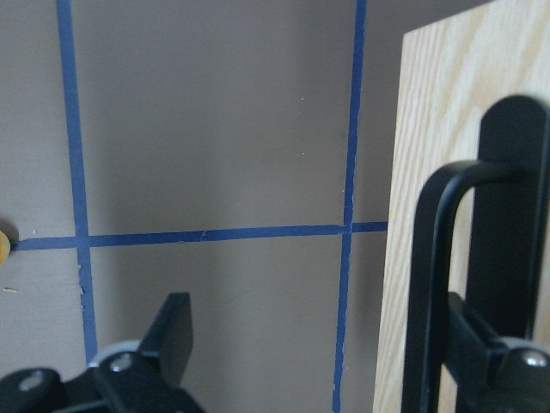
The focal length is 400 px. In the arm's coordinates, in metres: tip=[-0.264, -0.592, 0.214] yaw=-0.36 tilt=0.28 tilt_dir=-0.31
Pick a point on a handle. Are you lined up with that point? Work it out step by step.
Handle: at (427, 283)
Where the gripper would land: (235, 205)
Gap right in the image ~ 0.028 m
Gap up in the image ~ 0.018 m, ignoring height (the point only appears below the landing spot because of the viewpoint)
Image right, in the arm's axes = (cos(yaw), sin(yaw)) = (cos(-0.36), sin(-0.36)) = (0.936, -0.352)
Image up, in the arm's axes = (-sin(yaw), cos(yaw)) = (0.352, 0.936)
Move = gap right * image right + gap up * image up = 0.028 * (0.936, -0.352) + 0.018 * (0.352, 0.936) = (0.033, 0.007) m
Goal = tip + move = (-0.264, -0.592) + (0.033, 0.007) = (-0.231, -0.585) m
Distance to move = sqrt(0.033**2 + 0.007**2) = 0.034 m
Lined up (within 0.02 m)? 0.034 >= 0.02, so no
